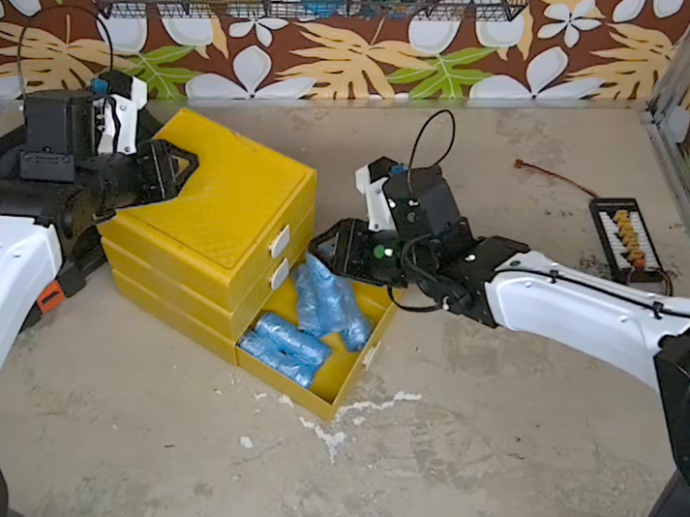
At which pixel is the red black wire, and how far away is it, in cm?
(519, 163), 114.4 cm
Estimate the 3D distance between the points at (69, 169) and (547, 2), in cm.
81.3
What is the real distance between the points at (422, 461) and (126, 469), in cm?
35.8
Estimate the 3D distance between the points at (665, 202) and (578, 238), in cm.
16.9
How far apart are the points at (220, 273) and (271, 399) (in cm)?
23.5
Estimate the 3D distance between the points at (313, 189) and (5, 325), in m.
0.423
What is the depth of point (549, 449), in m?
0.870
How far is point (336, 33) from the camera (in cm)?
115.6
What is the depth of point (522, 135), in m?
1.196
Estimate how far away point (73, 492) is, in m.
0.836
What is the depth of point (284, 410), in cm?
89.8
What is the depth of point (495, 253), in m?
0.676
